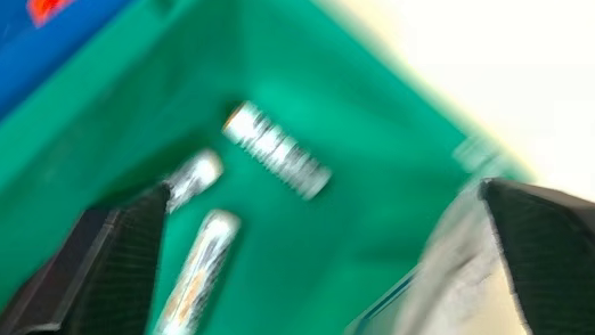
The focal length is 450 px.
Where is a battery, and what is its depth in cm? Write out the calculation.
Position in the image: (247, 127)
Opposite edges: (232, 114), (321, 188)
Size in the image = √((321 - 232)² + (188 - 114)²) = 116 px
Actual size ≈ 5.0 cm
Depth = focal length × actual size / size in the image = 450 × 5.0 / 116 = 19.4 cm
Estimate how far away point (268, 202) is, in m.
0.19
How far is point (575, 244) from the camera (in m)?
0.07
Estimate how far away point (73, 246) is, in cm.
6.5
